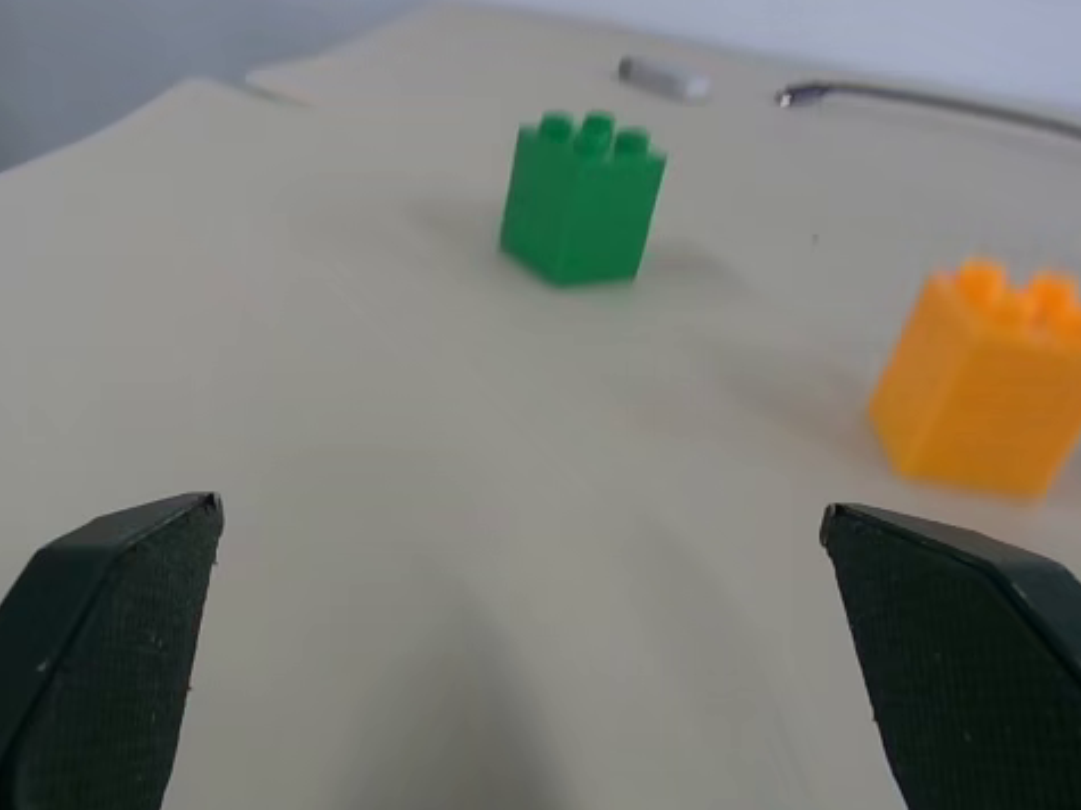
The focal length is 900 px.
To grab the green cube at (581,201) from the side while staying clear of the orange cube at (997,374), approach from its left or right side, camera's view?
left

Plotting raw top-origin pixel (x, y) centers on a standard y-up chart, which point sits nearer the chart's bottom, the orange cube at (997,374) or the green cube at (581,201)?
the green cube

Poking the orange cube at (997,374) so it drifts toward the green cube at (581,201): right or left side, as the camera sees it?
right

